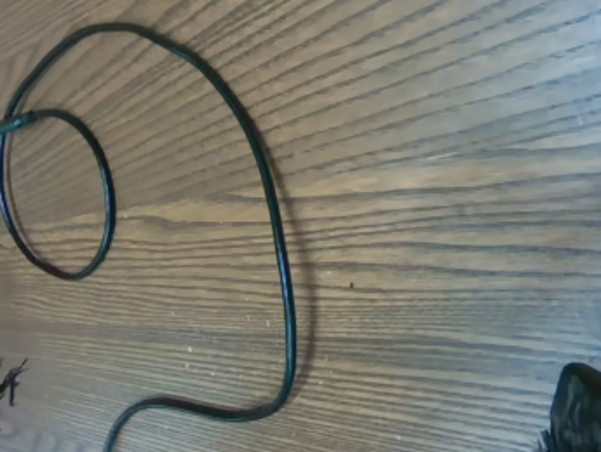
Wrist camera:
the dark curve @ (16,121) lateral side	left
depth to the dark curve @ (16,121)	40.0 cm
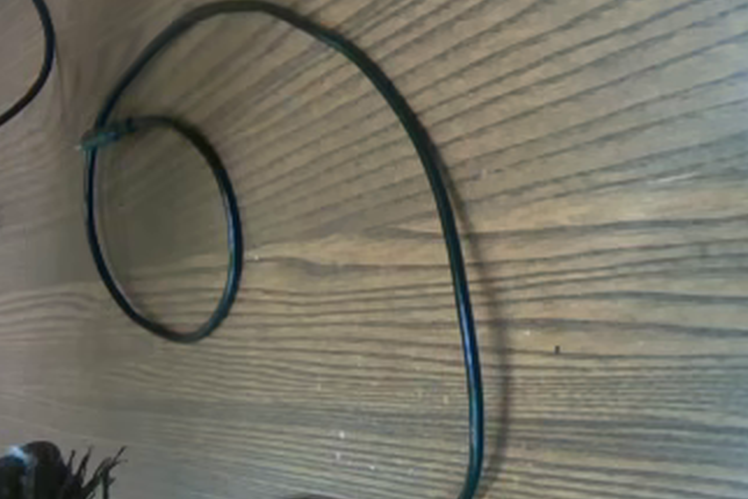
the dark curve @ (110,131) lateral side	left
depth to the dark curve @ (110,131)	40.3 cm
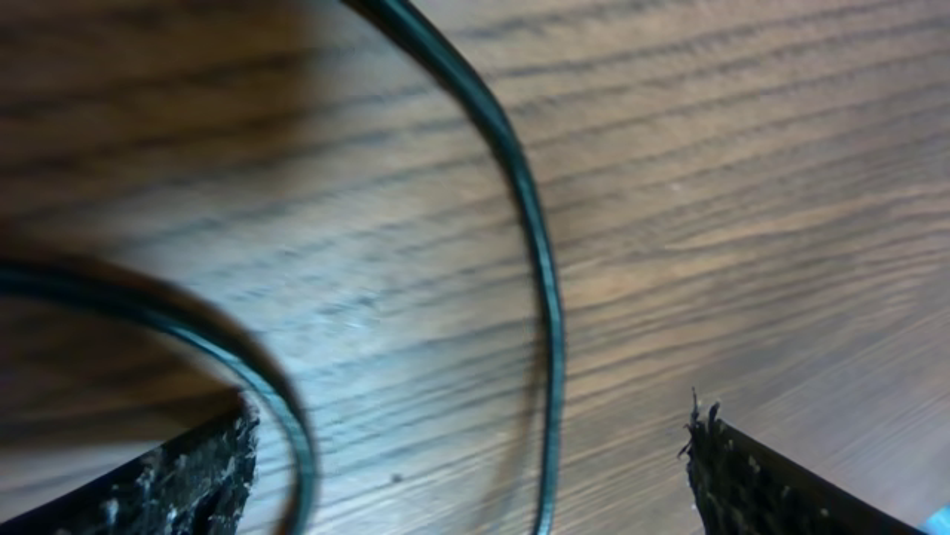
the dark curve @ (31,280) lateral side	left
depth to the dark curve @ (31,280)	6.9 cm
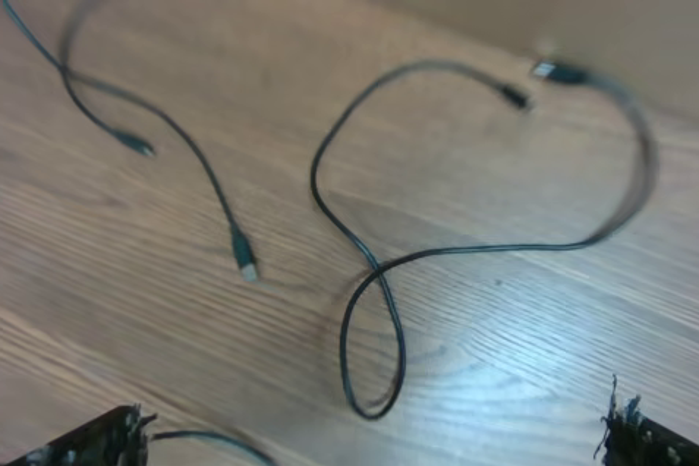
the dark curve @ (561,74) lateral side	right
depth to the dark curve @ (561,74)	40.8 cm
